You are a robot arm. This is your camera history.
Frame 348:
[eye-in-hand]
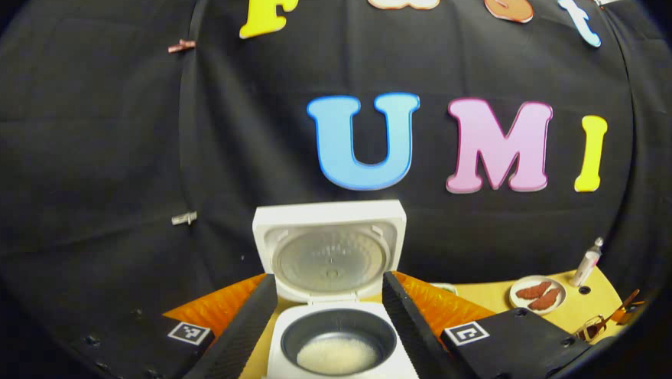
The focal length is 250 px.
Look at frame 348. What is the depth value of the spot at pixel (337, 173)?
Looks like 0.755 m.
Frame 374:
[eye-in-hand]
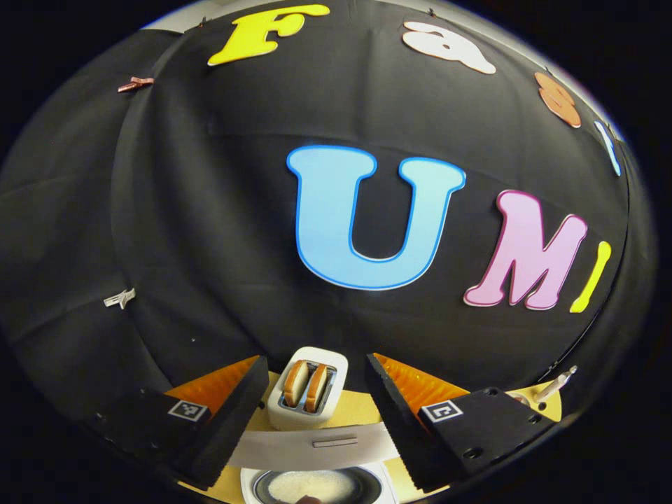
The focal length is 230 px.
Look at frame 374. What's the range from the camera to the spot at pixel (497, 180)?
Roughly 0.346 m from the viewpoint.
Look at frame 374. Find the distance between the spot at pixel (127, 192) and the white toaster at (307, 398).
Best guess: 0.698 m.
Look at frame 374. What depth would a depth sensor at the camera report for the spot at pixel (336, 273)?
I'd say 0.459 m.
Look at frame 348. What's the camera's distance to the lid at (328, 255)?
I'd say 0.420 m.
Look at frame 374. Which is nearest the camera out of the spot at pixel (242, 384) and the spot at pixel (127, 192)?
The spot at pixel (242, 384), it seems.
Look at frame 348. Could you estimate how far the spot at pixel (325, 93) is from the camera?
0.687 m.
